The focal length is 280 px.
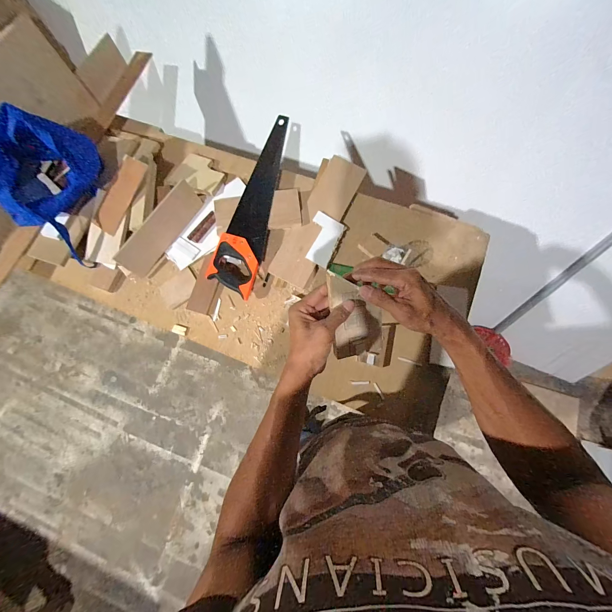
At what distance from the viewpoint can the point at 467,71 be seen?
1.08 meters

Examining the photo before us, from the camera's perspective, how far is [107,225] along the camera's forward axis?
68.2 centimetres

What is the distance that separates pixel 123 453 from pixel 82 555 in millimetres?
461

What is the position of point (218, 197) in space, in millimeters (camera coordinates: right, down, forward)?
(-238, -295, 745)

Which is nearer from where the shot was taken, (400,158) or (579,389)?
(400,158)

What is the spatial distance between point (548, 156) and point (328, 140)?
0.86m

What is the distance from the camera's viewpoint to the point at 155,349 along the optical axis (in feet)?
5.03

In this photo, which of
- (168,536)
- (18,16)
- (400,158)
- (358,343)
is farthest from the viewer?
(168,536)

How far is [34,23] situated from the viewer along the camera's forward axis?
0.65m

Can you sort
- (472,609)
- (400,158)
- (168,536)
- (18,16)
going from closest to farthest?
(472,609) < (18,16) < (400,158) < (168,536)

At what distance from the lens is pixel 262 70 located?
948 mm

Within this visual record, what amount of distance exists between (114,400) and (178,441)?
16.27 inches

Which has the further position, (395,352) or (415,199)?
(415,199)

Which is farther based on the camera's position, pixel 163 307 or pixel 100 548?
pixel 100 548

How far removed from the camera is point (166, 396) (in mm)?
1462

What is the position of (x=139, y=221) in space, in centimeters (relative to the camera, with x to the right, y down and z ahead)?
(-41.0, -20.9, 67.9)

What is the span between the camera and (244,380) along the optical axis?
144.9 centimetres

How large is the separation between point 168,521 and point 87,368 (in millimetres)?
882

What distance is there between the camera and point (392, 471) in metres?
0.31

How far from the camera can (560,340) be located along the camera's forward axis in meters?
1.30

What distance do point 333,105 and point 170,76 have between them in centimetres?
63.6

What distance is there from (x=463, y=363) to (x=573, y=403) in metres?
1.57

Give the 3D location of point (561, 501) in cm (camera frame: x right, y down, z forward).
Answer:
(27.0, 20.8, 29.2)
